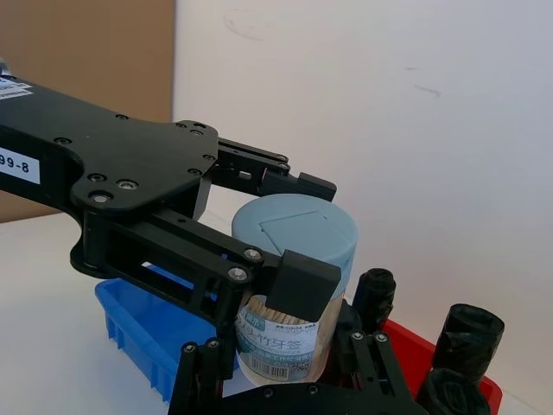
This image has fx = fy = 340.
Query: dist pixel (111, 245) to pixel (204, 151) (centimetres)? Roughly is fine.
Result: 6 centimetres.
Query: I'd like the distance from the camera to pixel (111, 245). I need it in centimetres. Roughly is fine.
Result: 10 centimetres.
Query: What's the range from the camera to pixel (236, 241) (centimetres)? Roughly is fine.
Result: 11 centimetres.
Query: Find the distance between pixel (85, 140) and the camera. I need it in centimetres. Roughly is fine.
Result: 12 centimetres.
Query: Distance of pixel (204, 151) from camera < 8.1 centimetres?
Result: No.
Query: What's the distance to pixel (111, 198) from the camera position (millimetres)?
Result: 95 millimetres.
